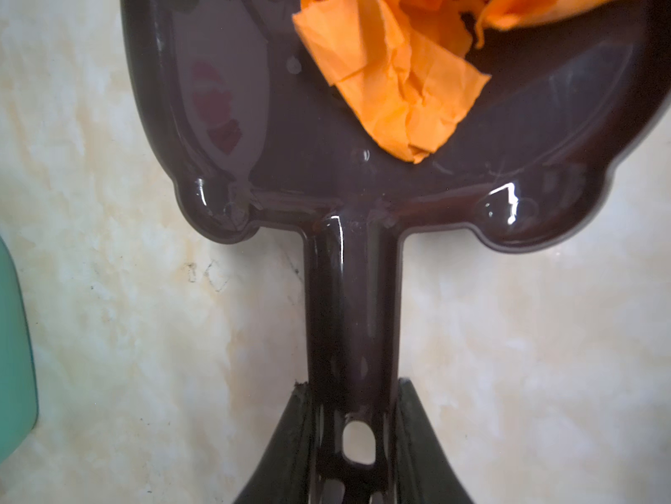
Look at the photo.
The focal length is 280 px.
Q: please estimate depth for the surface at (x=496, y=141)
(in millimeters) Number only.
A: 80
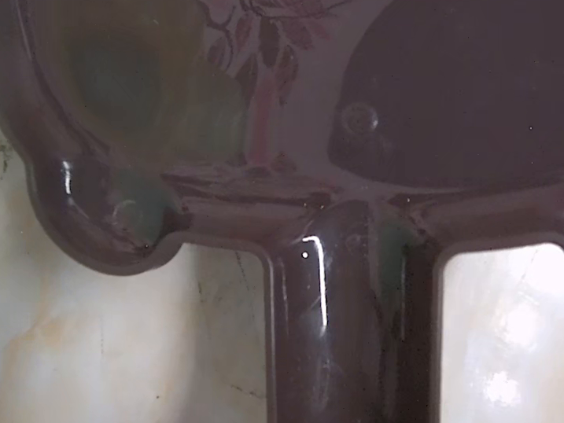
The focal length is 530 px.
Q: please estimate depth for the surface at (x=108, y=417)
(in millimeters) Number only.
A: 137
